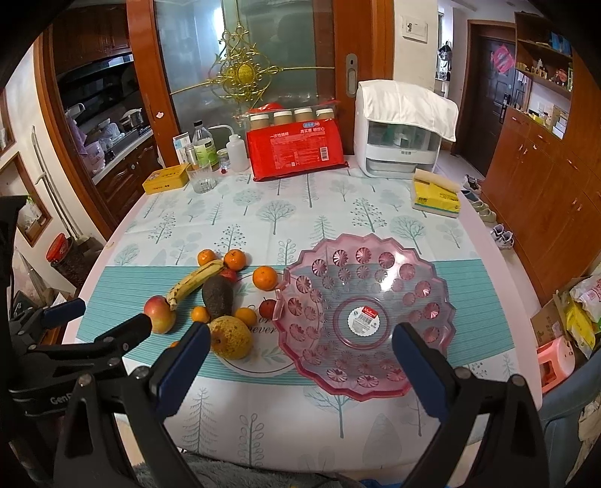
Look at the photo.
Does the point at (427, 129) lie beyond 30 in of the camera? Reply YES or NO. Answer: NO.
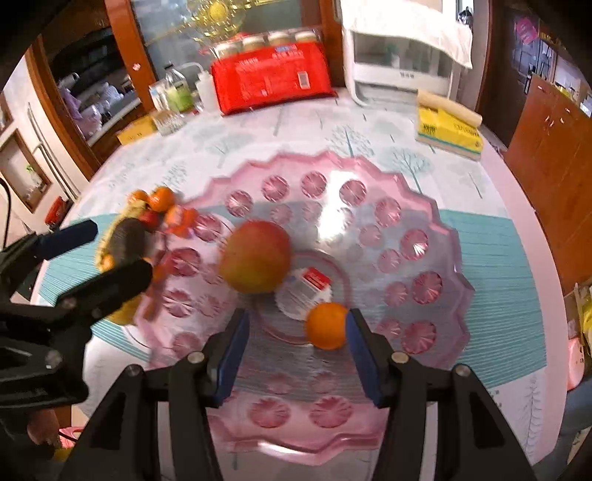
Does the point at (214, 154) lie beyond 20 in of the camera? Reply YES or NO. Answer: NO.
